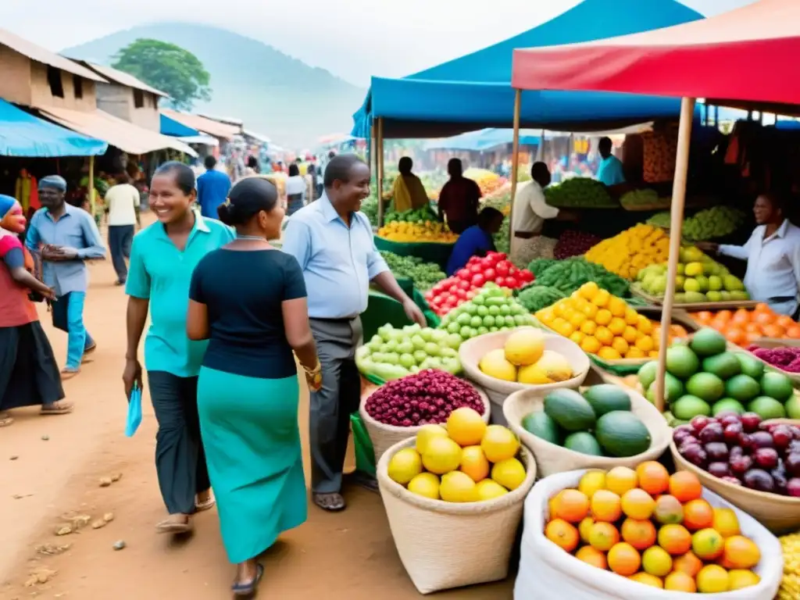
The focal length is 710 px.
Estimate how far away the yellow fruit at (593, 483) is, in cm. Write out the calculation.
Opposite edges: (590, 469), (590, 497)
Real size ≈ 10.7 cm
Size in pixels = 497 - 469 = 28 px
Depth = focal length × real size / size in pixels = 710 × 10.7 / 28 = 271.3 cm
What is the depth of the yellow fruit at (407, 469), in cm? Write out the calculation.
Opposite edges: (390, 477), (418, 453)
Real size ≈ 16.0 cm
Size in pixels = √((418 - 390)² + (477 - 453)²) = 37 px
Depth = focal length × real size / size in pixels = 710 × 16.0 / 37 = 307.0 cm
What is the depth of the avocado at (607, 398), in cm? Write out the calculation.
Opposite edges: (588, 402), (628, 394)
Real size ≈ 18.5 cm
Size in pixels = √((628 - 588)² + (402 - 394)²) = 41 px
Depth = focal length × real size / size in pixels = 710 × 18.5 / 41 = 320.4 cm
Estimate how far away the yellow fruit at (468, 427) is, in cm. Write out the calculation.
Opposite edges: (445, 427), (486, 427)
Real size ≈ 17.9 cm
Size in pixels = 486 - 445 = 41 px
Depth = focal length × real size / size in pixels = 710 × 17.9 / 41 = 310.0 cm
